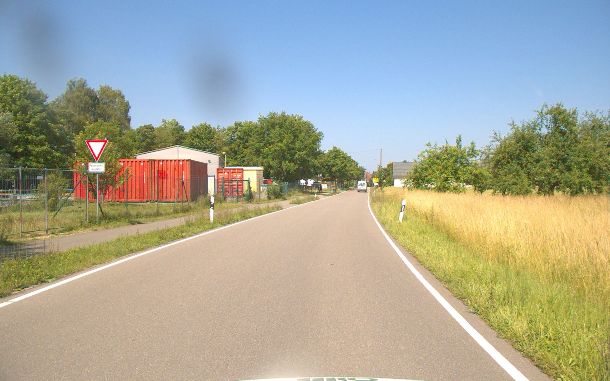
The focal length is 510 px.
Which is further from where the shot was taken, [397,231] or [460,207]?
[460,207]

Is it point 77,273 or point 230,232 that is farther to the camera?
point 230,232

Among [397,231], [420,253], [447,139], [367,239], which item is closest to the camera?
[420,253]

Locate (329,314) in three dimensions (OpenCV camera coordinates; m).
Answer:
(0.23, 1.43, 6.06)

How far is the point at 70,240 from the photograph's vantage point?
13965 mm

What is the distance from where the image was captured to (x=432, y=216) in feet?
69.1

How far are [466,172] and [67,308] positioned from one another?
3819 centimetres

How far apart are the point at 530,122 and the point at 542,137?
1.47m

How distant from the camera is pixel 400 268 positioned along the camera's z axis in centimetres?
959

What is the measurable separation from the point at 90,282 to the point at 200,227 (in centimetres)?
978

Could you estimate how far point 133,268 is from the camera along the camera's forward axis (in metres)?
9.30

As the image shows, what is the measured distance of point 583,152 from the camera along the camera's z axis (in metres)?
38.6

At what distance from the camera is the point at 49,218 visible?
17.9m

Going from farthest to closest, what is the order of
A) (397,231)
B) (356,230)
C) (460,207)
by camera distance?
(460,207), (356,230), (397,231)

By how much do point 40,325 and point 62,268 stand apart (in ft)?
10.9

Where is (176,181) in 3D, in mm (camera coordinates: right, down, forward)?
(-8466, -380, 32582)

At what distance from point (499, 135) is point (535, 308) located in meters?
39.4

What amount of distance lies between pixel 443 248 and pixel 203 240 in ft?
21.5

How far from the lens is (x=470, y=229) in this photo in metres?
14.9

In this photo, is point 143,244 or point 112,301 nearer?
point 112,301

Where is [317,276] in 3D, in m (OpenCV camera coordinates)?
(0.13, 1.42, 8.60)

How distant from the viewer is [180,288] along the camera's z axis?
302 inches

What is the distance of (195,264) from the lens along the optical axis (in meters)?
9.84
